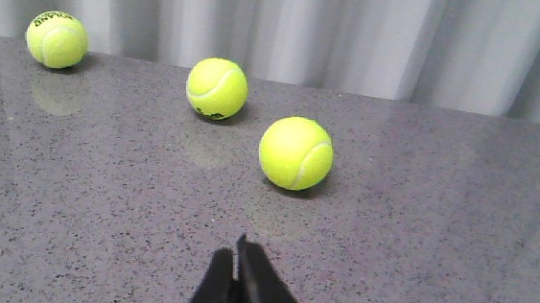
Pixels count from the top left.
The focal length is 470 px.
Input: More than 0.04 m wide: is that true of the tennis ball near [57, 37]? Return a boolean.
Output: true
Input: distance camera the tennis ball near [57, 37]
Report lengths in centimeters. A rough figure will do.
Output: 54 cm
